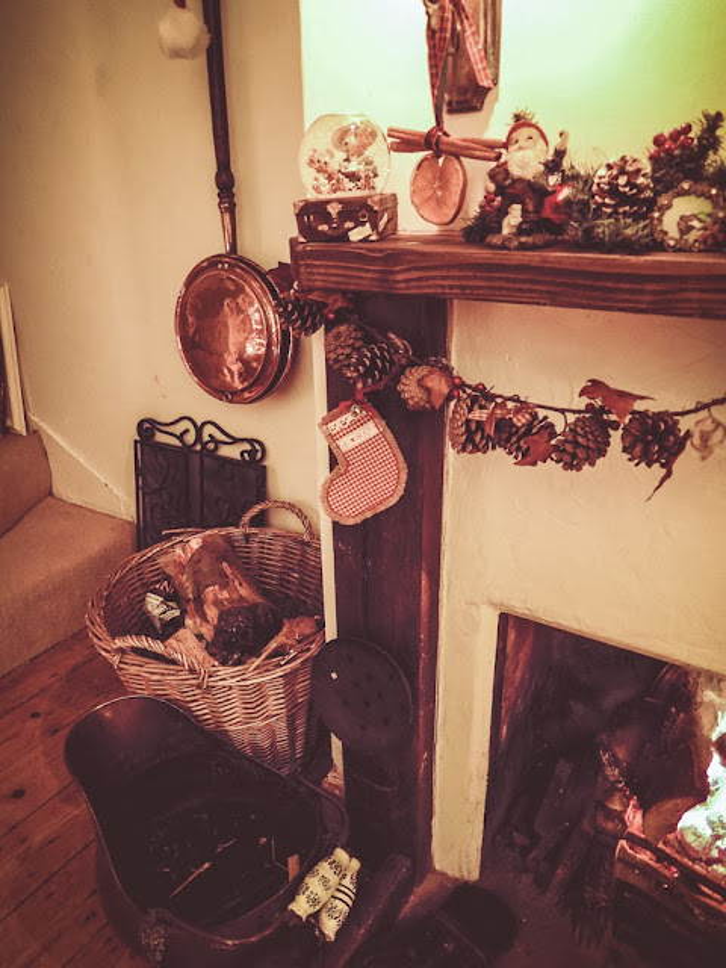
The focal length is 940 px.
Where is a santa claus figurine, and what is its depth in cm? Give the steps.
Pixel: (528, 180)
Opposite edges: (528, 233), (530, 117)
Size in the image = sqrt((530 - 528)**2 + (233 - 117)**2) = 116 px
Actual size ~ 11.9 cm
Depth = focal length * actual size / size in the image = 940 * 11.9 / 116 = 96.4 cm
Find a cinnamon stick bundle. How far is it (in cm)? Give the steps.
Pixel: (445, 144)
Opposite edges: (387, 136), (499, 152)
Size in the image = sqrt((499 - 387)**2 + (152 - 136)**2) = 113 px
Actual size ~ 12.0 cm
Depth = focal length * actual size / size in the image = 940 * 12.0 / 113 = 99.8 cm
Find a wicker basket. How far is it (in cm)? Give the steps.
Pixel: (223, 688)
Opposite edges: (129, 558), (310, 725)
Size in the image = sqrt((310 - 129)**2 + (725 - 558)**2) = 246 px
Actual size ~ 42.1 cm
Depth = focal length * actual size / size in the image = 940 * 42.1 / 246 = 160.9 cm
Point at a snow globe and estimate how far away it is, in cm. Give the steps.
Pixel: (345, 180)
Opposite edges: (342, 115), (348, 241)
Size in the image = sqrt((348 - 342)**2 + (241 - 115)**2) = 126 px
Actual size ~ 14.1 cm
Depth = focal length * actual size / size in the image = 940 * 14.1 / 126 = 105.2 cm
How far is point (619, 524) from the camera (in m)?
1.108
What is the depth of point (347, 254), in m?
1.024
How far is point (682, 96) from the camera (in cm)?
93.7
